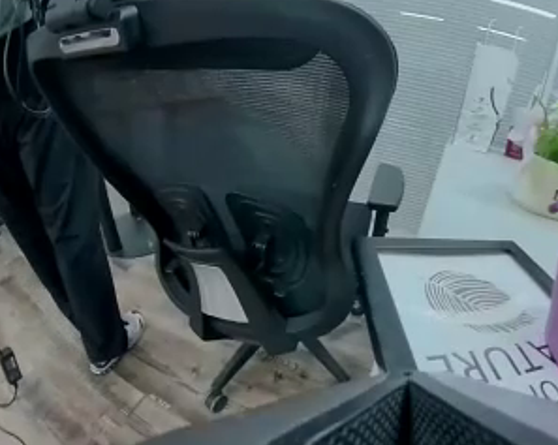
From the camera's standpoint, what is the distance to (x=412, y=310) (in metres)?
0.15

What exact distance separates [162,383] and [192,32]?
995 millimetres

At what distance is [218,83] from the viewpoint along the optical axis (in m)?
0.31

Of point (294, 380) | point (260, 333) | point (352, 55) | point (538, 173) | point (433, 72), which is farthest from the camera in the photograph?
point (433, 72)

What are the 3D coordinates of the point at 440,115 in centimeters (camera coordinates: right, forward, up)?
(76.2, 120.9, 56.0)

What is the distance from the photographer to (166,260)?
0.71 metres

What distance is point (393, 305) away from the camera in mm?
151

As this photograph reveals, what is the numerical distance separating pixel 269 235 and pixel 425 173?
116.9 centimetres

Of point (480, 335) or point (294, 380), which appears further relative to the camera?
point (294, 380)

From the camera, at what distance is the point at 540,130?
0.25m

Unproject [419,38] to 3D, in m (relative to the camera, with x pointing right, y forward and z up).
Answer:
(0.598, 1.124, 0.919)

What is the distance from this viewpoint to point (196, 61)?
0.870ft

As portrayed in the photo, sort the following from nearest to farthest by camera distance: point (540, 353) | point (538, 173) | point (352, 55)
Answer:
point (540, 353) < point (352, 55) < point (538, 173)

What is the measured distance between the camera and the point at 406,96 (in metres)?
1.27

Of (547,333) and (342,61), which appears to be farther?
(342,61)

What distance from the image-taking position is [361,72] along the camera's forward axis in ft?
0.70

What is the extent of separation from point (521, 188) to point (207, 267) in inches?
20.94

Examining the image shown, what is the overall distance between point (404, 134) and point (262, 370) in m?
1.26

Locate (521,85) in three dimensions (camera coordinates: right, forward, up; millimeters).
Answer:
(1064, 923, 694)

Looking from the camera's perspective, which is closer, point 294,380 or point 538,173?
point 538,173

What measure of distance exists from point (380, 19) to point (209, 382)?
1.68 metres

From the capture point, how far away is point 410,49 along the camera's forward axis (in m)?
1.17

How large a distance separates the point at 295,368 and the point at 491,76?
3.432 feet
